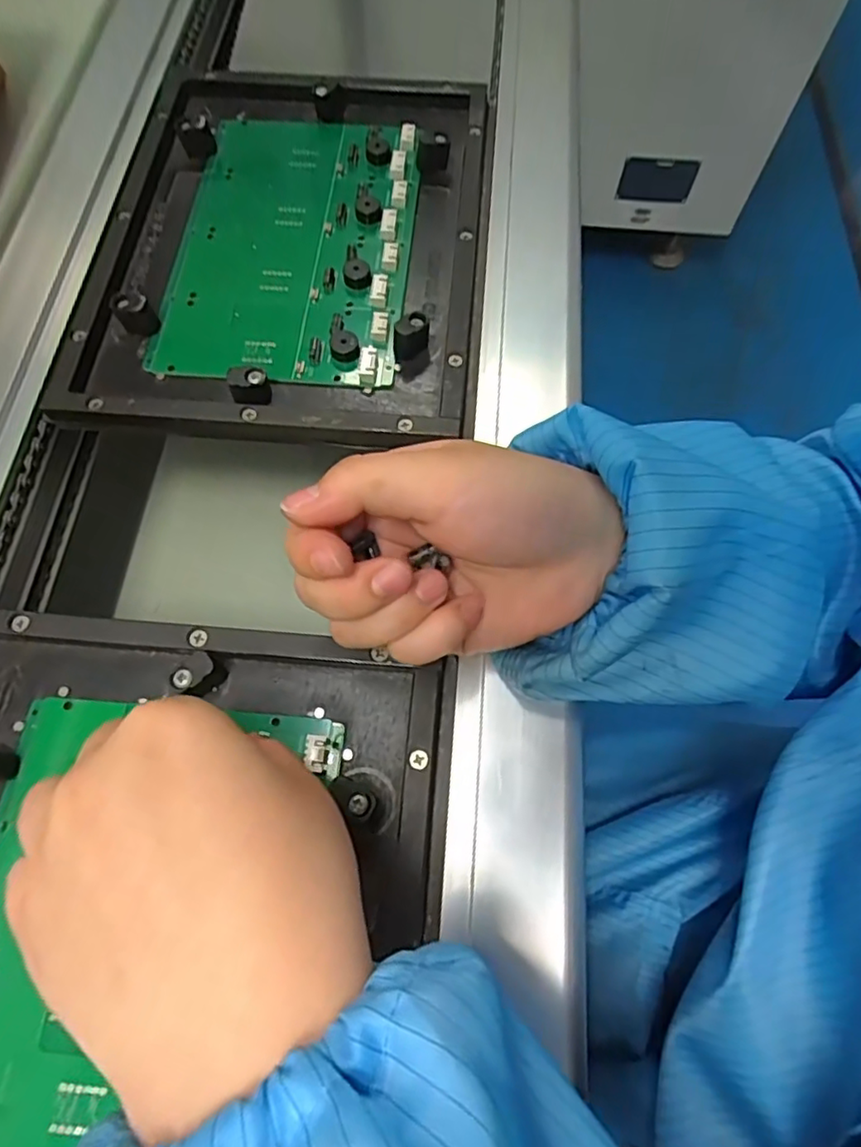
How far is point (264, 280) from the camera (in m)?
0.314
